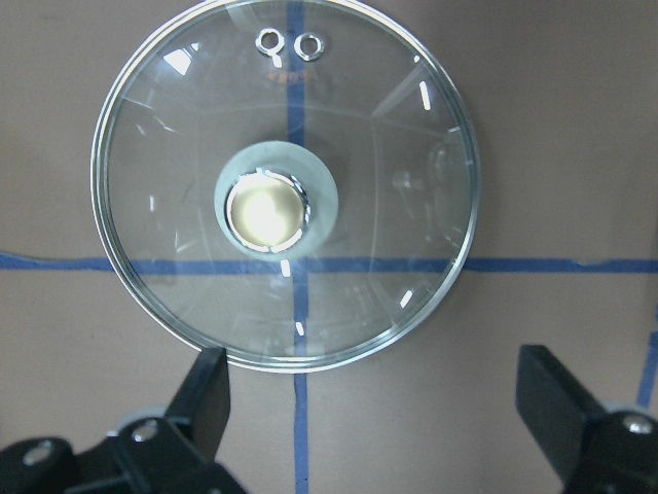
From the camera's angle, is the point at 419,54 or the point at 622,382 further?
the point at 622,382

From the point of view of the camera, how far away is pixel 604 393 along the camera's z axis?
0.332m

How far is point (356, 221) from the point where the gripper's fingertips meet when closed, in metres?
0.155

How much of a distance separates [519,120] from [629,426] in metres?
0.223

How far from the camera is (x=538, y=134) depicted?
11.30 inches

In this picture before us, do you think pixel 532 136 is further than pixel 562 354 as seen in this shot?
No

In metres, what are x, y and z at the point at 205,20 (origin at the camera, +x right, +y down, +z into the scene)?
(-0.076, -0.129, 0.275)

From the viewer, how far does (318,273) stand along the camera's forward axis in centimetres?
31.4

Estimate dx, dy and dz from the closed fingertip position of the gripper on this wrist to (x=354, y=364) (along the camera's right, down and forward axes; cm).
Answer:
(0.0, 4.4, 17.2)

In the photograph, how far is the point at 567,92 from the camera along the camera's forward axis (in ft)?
0.919

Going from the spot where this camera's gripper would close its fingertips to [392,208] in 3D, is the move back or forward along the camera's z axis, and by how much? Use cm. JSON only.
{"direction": "forward", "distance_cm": 14.2}

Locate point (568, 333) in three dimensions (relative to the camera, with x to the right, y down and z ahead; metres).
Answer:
(0.154, 0.059, 0.321)

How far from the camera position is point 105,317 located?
327mm

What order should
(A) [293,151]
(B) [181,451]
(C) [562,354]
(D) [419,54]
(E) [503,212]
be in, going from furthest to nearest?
(C) [562,354] → (E) [503,212] → (D) [419,54] → (A) [293,151] → (B) [181,451]

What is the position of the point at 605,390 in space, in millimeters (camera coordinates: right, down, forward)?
(185, 100, 331)

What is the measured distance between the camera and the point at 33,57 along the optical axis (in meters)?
0.283

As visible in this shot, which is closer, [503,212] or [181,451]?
[181,451]

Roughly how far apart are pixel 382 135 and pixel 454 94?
0.047m

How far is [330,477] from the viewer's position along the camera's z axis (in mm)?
356

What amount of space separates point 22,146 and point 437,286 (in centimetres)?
27.6

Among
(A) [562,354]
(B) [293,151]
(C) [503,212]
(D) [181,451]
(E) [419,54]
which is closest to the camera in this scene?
(D) [181,451]

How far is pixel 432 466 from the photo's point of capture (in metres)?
0.352

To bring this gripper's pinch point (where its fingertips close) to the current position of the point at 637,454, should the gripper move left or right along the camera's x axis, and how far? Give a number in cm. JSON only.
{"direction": "right", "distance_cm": 4.5}

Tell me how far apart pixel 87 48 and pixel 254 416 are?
0.261m

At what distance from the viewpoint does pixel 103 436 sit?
35.2cm

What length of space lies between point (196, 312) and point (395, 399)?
0.492 ft

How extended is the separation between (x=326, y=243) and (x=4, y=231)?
210 millimetres
